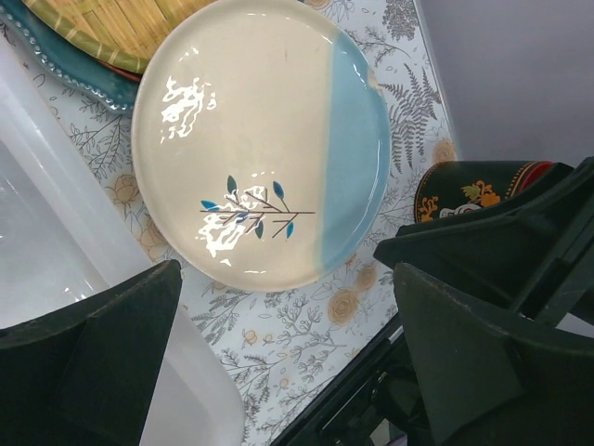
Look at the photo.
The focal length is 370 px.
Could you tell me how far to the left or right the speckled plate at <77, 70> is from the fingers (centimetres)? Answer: 12.5 cm left
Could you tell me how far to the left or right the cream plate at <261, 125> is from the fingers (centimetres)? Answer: 2.0 cm left
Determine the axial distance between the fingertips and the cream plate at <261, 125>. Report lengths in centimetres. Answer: 13.6 cm
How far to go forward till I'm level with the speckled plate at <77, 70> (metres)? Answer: 0.124 m
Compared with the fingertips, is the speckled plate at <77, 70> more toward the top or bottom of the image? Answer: top
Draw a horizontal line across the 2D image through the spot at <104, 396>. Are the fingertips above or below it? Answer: above
